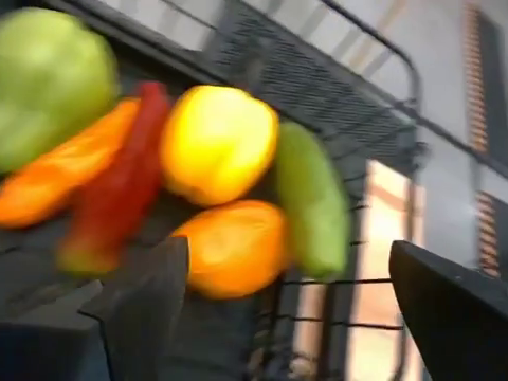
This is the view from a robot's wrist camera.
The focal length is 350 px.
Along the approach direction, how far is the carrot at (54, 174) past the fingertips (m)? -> 0.095 metres
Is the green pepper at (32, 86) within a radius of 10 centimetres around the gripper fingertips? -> no
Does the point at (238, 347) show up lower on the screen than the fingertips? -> yes
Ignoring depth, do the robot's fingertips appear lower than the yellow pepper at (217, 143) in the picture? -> yes
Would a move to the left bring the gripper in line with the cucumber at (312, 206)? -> no
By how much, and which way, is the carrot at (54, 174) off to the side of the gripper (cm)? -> 13.2 centimetres left
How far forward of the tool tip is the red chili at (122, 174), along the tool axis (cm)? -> 9.7 centimetres
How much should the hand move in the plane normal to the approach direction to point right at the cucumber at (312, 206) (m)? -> 0.021 metres right / 0.028 metres down
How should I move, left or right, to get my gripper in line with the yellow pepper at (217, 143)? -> left
